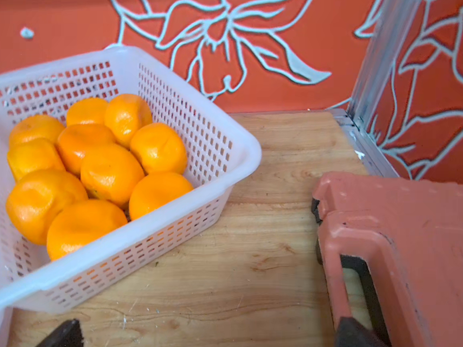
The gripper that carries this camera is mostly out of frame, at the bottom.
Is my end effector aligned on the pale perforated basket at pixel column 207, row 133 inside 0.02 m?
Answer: yep
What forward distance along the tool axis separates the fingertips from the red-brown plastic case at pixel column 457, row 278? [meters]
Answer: Around 0.101 m forward.
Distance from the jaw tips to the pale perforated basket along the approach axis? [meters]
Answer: 0.234 m forward.
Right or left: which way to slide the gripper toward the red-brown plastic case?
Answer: Looks like right.
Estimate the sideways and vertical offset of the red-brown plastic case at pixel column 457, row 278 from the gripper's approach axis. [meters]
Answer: The gripper should go 0.200 m right and 0.076 m down.
